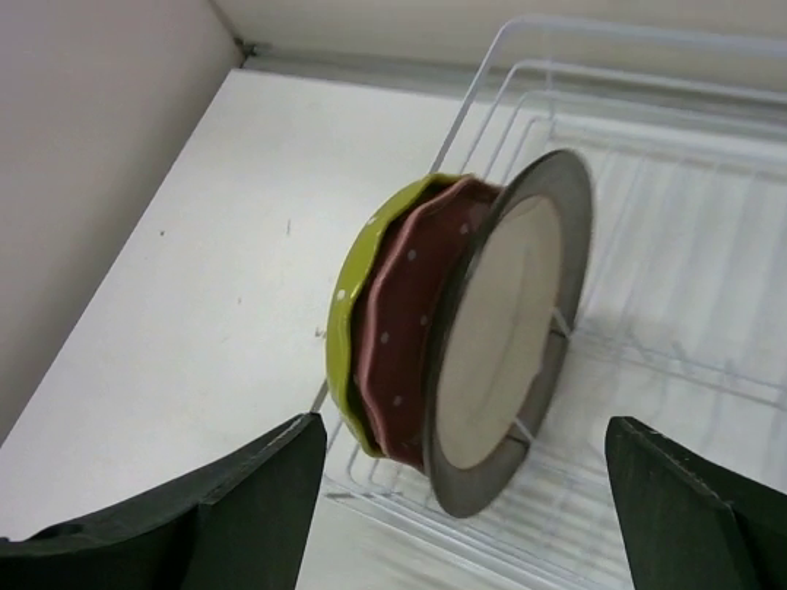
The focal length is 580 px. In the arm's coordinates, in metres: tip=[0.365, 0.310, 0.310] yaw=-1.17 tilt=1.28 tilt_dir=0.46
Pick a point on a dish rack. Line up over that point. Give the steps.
Dish rack: pixel (730, 364)
Spot straight below the gripper: (547, 542)
Offset right in the image: about 0.146 m
Offset up in the image: about 0.125 m
Image right, in the arm's axes = (cos(yaw), sin(yaw)) = (cos(-1.17), sin(-1.17)) = (0.390, -0.921)
Image up, in the arm's axes = (-sin(yaw), cos(yaw)) = (0.921, 0.390)
Move = offset right * image right + offset up * image up = 0.146 * (0.390, -0.921) + 0.125 * (0.921, 0.390) = (0.172, -0.086) m
New position = tip + move = (0.365, 0.310) + (0.172, -0.086) = (0.537, 0.224) m
Length of the move = sqrt(0.172^2 + (-0.086)^2) = 0.192 m
Already lined up (within 0.02 m)? 0.192 >= 0.02, so no
